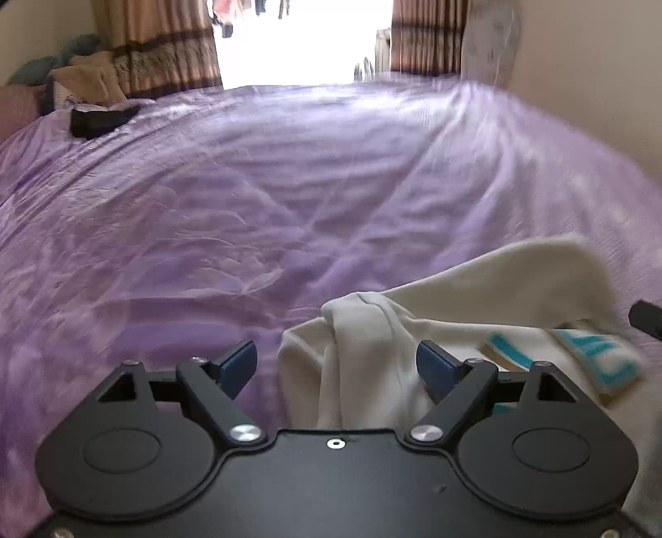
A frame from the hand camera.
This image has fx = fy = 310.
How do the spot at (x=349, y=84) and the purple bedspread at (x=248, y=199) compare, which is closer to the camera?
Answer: purple bedspread at (x=248, y=199)
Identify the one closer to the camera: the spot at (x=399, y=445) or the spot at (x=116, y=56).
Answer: spot at (x=399, y=445)
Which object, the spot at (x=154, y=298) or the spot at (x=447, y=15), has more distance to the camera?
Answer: spot at (x=447, y=15)
